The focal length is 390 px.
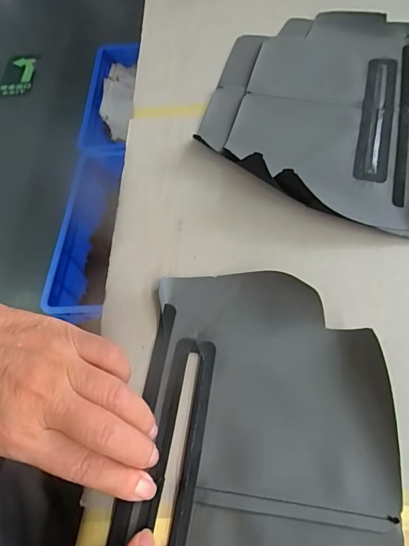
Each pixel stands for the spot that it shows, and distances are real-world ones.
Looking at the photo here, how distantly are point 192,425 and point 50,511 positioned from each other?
13.7 centimetres

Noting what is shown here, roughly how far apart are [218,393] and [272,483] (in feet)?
0.206

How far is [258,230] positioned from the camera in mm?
326

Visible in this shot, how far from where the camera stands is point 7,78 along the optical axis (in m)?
1.799

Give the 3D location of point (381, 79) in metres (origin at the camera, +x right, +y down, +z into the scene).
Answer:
(0.184, -0.202, 0.399)

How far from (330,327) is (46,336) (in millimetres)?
189

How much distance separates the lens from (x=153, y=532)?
0.759ft

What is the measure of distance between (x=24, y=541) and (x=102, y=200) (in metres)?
1.028

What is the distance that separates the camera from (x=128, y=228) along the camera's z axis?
34.3cm

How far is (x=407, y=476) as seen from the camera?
23.2 cm

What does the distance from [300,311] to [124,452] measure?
0.493ft

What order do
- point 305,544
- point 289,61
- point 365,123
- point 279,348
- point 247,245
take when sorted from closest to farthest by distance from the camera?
point 305,544 → point 279,348 → point 247,245 → point 365,123 → point 289,61

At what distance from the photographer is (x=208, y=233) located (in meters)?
0.329

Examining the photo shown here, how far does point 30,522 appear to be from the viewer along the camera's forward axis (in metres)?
0.284

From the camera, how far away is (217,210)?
34.1 cm

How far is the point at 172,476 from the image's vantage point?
0.246m

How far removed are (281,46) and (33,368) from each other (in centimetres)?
42.5

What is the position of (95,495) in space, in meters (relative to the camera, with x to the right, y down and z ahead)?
(-0.066, 0.136, 0.246)

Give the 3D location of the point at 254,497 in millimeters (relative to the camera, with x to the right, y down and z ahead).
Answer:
(30, 133, 234)

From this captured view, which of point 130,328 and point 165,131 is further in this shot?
point 165,131

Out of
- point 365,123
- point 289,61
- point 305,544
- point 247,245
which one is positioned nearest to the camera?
point 305,544

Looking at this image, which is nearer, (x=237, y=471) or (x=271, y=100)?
(x=237, y=471)

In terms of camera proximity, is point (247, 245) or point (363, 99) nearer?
point (247, 245)
